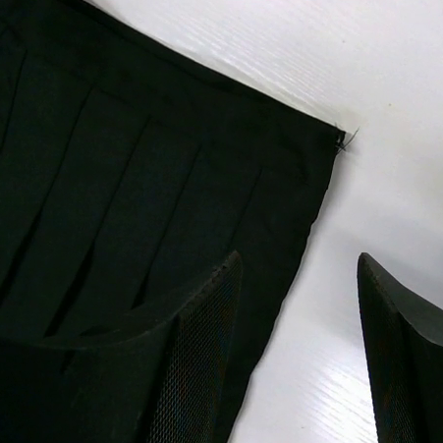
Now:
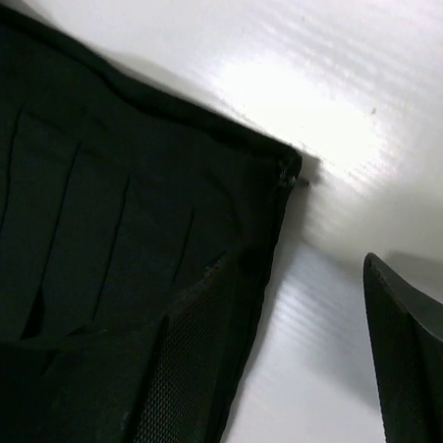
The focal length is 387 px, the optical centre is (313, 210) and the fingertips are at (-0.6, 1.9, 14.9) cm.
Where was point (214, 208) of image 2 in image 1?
[280, 165]
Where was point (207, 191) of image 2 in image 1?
[276, 152]
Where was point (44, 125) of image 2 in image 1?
[115, 100]
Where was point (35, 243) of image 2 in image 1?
[92, 201]
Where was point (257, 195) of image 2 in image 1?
[319, 155]
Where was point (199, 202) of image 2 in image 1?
[267, 162]
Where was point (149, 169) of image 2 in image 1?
[222, 136]
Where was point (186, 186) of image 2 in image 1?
[255, 149]
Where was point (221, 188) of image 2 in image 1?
[290, 149]
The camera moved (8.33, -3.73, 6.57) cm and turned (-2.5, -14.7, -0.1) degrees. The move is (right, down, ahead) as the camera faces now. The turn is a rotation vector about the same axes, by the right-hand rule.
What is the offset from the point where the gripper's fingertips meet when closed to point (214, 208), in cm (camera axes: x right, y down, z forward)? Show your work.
Same point in image 1: (280, 165)
Lens distortion: small
Corrected for the turn = (280, 165) rotated by (2.5, 14.7, 0.1) degrees = (380, 147)
Parallax in x = 380 − 214 = 166 px
Pixels from centre = 380 − 313 = 67 px
Depth = (focal length × move right − pixels from centre × move ahead) ÷ parallax = (387 × 8.33 − 67 × 6.57) ÷ 166 = (3223.71 − 440.19) ÷ 166 = 2783.52 ÷ 166 = 16.8 cm
Right of the camera = (x − centre x) × depth ÷ focal length = (214 − 313) × 16.8 ÷ 387 = -4.3 cm
Down from the camera = (y − centre y) × depth ÷ focal length = (208 − 210) × 16.8 ÷ 387 = -0.1 cm
Offset = (right, down, depth) − fingertips = (-4.3, -0.1, 16.8) − (-0.6, 1.9, 14.9) = (-3.7, -2.0, 1.9) cm
Between the fingers? no
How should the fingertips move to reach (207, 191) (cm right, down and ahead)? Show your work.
Same point in image 1: (276, 152)
Lens distortion: small
Corrected for the turn = (276, 152) rotated by (2.5, 14.7, 0.1) degrees = (376, 134)
Parallax in x = 376 − 207 = 169 px
Pixels from centre = 376 − 313 = 63 px
Depth = (focal length × move right − pixels from centre × move ahead) ÷ parallax = (387 × 8.33 − 63 × 6.57) ÷ 169 = (3223.71 − 413.91) ÷ 169 = 2809.8 ÷ 169 = 16.6 cm
Right of the camera = (x − centre x) × depth ÷ focal length = (207 − 313) × 16.6 ÷ 387 = -4.5 cm
Down from the camera = (y − centre y) × depth ÷ focal length = (191 − 210) × 16.6 ÷ 387 = -0.8 cm
Offset = (right, down, depth) − fingertips = (-4.5, -0.8, 16.6) − (-0.6, 1.9, 14.9) = (-3.9, -2.7, 1.7) cm
Between the fingers? no
